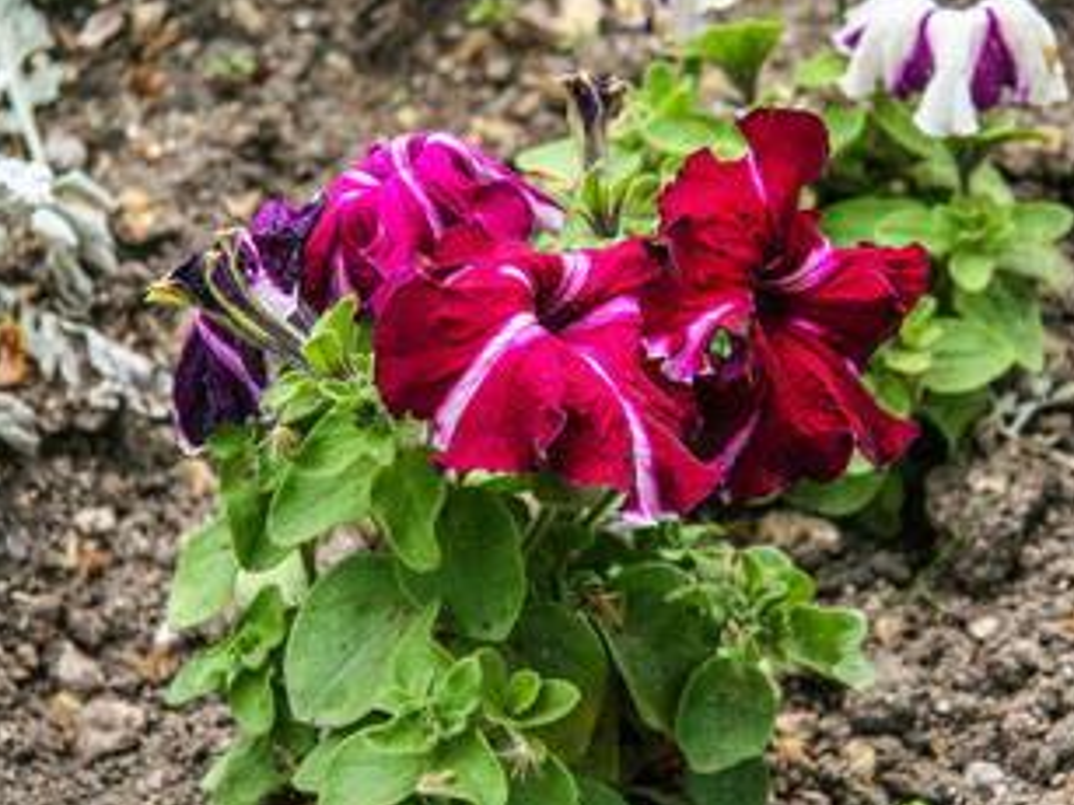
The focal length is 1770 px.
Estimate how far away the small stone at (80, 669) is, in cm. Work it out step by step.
Opposite edges: (55, 645), (103, 682)
Real size ≈ 9.1 cm
Size in pixels = √((103 − 55)² + (682 − 645)²) = 61 px
Distance from the camera = focal length × real size / size in pixels = 1770 × 9.1 / 61 = 264.0 cm
